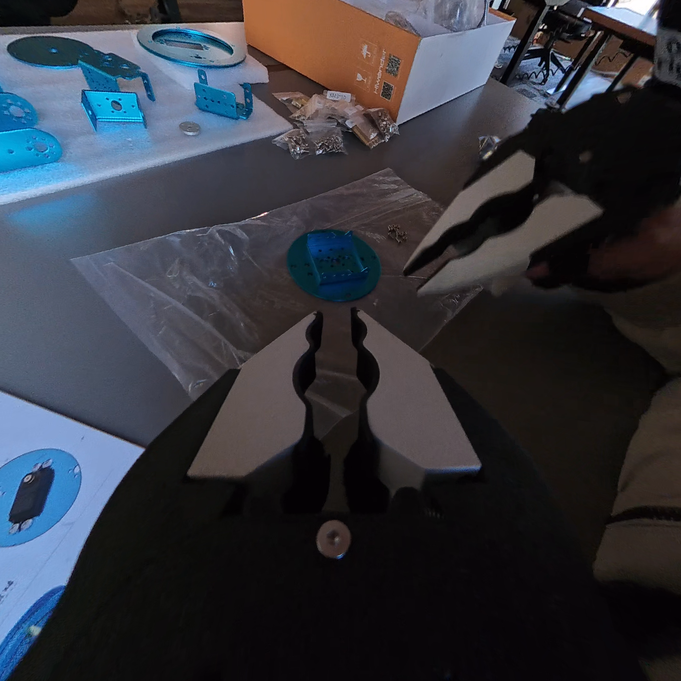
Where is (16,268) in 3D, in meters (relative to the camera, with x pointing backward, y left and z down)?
(-0.189, 0.214, -0.048)

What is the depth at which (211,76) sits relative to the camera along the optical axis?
34.1 centimetres

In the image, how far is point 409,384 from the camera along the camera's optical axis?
0.09m

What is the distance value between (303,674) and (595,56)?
2895 millimetres

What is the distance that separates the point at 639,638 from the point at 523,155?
0.26m

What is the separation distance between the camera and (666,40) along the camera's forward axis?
0.438ft

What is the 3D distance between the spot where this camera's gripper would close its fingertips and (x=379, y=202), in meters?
0.20

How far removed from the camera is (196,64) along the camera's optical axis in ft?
1.06

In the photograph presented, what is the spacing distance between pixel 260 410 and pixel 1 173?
31.7cm

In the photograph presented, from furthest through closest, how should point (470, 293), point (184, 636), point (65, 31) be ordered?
point (65, 31) → point (470, 293) → point (184, 636)

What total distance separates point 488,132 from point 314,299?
1.437 ft

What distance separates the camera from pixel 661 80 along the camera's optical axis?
15.1 cm

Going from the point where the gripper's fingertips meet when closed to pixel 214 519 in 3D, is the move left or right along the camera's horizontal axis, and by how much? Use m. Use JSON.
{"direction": "left", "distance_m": 0.025}

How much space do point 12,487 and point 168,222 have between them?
0.19m

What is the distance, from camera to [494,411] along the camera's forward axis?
0.658 ft

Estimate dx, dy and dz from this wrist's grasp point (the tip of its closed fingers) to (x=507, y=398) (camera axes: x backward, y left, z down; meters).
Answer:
(-0.055, -0.122, 0.057)

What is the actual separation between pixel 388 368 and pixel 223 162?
0.972 feet

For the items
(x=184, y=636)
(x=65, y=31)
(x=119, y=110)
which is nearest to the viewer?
(x=184, y=636)

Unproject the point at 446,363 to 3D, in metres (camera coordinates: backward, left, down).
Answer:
(-0.214, -0.079, 0.017)

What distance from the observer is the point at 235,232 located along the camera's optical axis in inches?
9.22

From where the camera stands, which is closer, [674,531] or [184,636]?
[184,636]

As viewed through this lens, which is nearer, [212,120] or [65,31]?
[212,120]

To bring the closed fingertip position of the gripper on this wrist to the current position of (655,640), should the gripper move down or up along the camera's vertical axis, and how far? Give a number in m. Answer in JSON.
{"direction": "down", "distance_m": 0.150}

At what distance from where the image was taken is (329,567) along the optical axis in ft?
0.15

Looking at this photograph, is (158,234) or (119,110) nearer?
(158,234)

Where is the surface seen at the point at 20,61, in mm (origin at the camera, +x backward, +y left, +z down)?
(-301, 337, -293)

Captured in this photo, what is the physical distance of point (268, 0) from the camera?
1.260 feet
